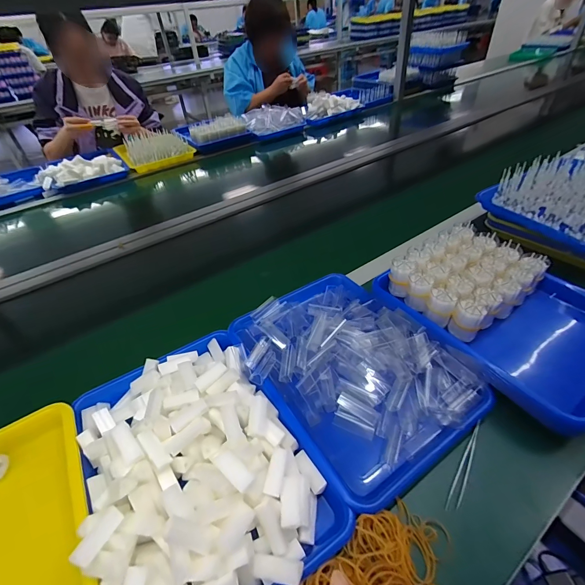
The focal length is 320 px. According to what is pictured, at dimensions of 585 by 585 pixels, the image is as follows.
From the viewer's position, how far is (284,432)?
15.51 inches

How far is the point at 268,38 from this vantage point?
1777 mm

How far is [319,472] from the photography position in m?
0.366

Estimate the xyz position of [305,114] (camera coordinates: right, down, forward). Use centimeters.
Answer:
(6.5, -89.9, 163.0)

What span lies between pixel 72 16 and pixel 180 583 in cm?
172.0

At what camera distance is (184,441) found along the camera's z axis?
376 mm

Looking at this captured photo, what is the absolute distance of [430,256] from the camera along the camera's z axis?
0.555 metres

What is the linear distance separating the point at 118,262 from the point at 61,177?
34.6 centimetres

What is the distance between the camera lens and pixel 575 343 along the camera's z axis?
1.638ft

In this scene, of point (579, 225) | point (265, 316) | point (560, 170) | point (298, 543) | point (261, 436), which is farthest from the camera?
point (560, 170)

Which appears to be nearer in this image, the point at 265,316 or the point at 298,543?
the point at 298,543

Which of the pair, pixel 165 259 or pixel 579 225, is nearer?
pixel 579 225

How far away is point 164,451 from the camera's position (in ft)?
1.184

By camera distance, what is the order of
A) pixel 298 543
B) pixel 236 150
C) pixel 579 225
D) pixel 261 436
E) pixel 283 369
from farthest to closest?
1. pixel 236 150
2. pixel 579 225
3. pixel 283 369
4. pixel 261 436
5. pixel 298 543

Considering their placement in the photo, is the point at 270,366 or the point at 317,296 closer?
the point at 270,366

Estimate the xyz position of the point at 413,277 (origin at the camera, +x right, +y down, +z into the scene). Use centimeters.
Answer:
(19.3, -2.3, 51.4)

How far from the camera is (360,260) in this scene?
1.433 metres

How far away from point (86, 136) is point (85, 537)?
1.749 meters

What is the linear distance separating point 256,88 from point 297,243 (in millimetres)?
966

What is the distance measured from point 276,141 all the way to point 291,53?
0.743 metres

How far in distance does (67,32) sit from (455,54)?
2.145 metres

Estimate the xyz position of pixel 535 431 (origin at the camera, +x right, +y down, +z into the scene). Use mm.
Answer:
(310, 177, 412)

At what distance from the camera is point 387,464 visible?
1.287 feet
